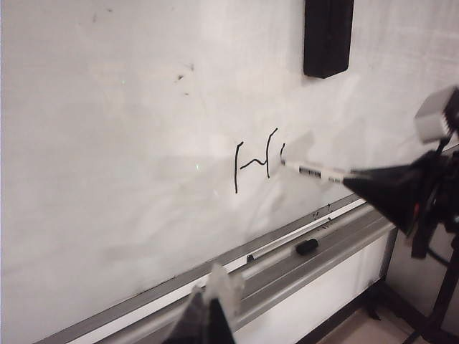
1. In the gripper frame, how far must I translate up or down so I'm aligned with the black eraser?
Up: 5.8 in.
2. Estimate how far the whiteboard tray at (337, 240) sits to the left or right of the gripper tips.
Right: 6.6 in.
3. For alignment with the black eraser, what lateral step should the arm take?
Right: 4.3 in.
4. How far ahead along the tool axis is the whiteboard tray from the TCP?
10.1 in.
